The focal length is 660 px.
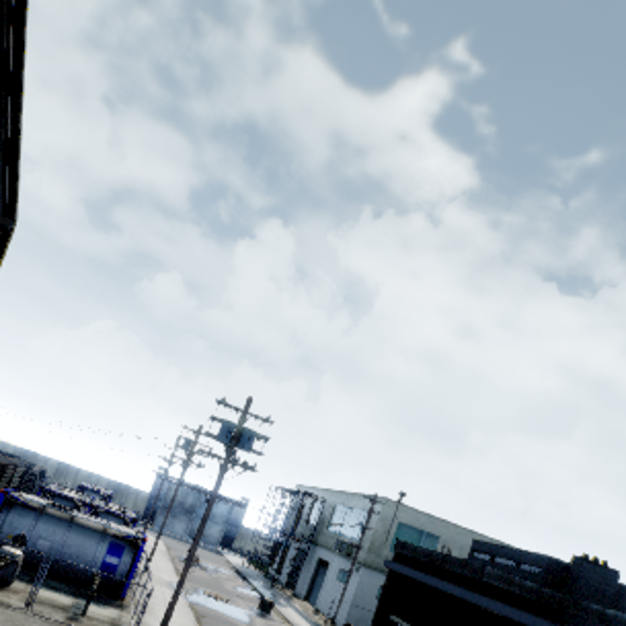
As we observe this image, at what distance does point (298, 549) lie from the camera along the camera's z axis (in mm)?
58207

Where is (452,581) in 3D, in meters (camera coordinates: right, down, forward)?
(6.48, 12.65, 29.13)

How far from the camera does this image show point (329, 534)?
54.1 meters

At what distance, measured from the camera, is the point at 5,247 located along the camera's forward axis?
1910cm

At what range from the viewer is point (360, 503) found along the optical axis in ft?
166

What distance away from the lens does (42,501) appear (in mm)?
29596

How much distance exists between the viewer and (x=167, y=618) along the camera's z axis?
71.5 feet

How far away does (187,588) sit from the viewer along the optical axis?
39.8 meters

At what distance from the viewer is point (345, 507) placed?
53.7 meters

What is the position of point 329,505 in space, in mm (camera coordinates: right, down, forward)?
(1417, 17781, 57444)

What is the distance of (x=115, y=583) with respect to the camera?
28.8 meters
